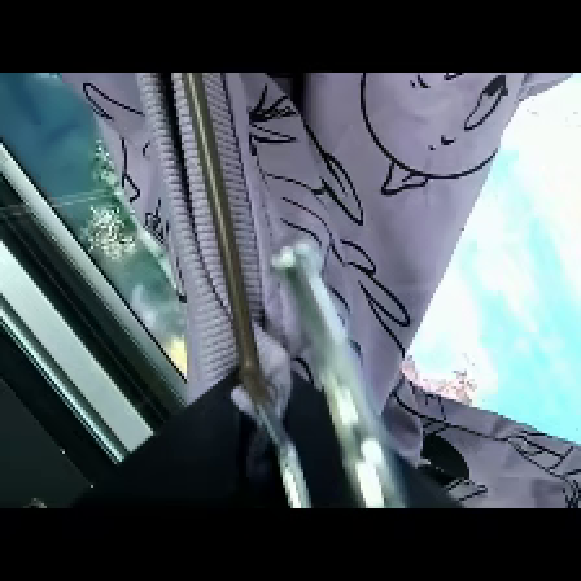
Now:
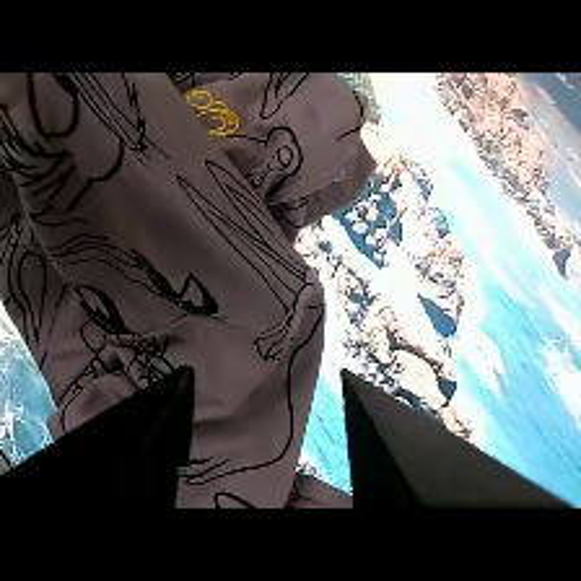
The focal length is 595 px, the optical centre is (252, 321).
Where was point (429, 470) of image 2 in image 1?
on the gripper
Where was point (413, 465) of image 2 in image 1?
on the gripper
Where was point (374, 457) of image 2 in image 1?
on the gripper
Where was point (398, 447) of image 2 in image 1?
on the gripper
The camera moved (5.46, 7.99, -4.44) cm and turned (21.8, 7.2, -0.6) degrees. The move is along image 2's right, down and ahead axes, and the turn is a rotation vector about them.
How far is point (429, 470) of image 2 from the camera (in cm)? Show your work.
In image 1: it moves with the camera, so can't triangulate
Depth by eye ≈ 10.4 cm
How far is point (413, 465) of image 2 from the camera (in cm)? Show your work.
In image 1: it moves with the camera, so can't triangulate
Depth by eye ≈ 10.7 cm
